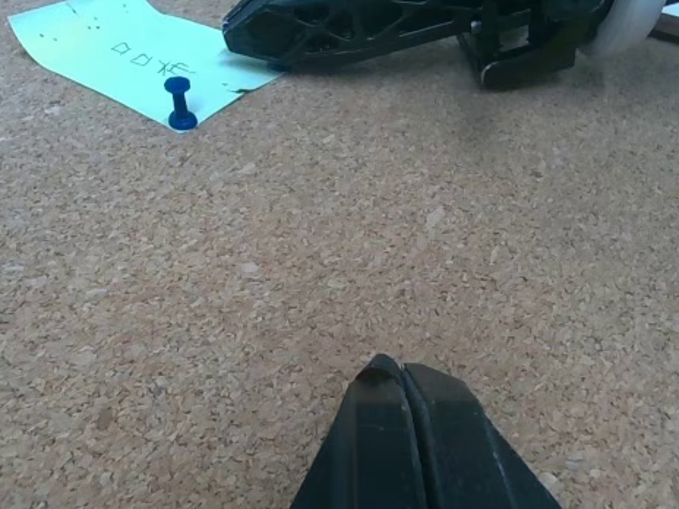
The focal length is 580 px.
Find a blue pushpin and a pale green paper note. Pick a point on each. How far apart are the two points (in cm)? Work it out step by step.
Blue pushpin: pixel (182, 117), depth: about 15.8 cm
Pale green paper note: pixel (104, 40), depth: about 18.6 cm
Difference in the image plane: about 5.0 cm
Depth difference = 18.6 - 15.8 = 2.8 cm
Total distance = sqrt(difference in the image plane^2 + depth difference^2) = sqrt(5.0^2 + 2.8^2) = 5.7 cm
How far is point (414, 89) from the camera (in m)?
0.18
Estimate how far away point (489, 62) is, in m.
0.17
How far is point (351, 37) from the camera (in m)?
0.17
